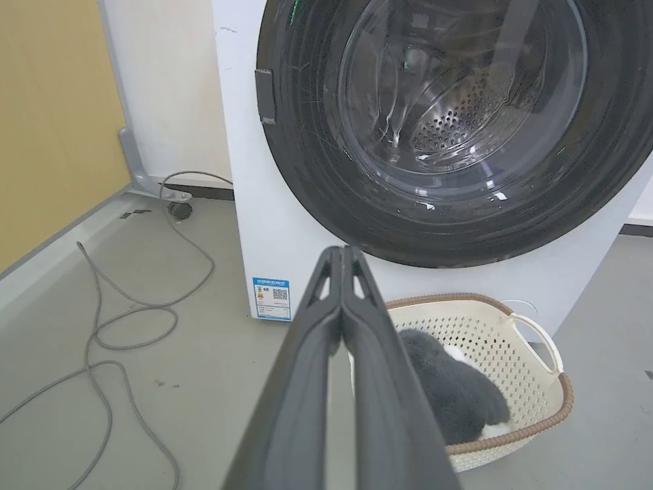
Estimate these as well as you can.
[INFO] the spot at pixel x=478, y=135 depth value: 46.4 cm
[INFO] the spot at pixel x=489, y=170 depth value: 48.1 cm
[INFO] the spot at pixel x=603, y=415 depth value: 55.0 cm
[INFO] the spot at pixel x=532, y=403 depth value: 48.2 cm
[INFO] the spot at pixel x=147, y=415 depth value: 56.7 cm
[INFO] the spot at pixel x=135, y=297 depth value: 78.7 cm
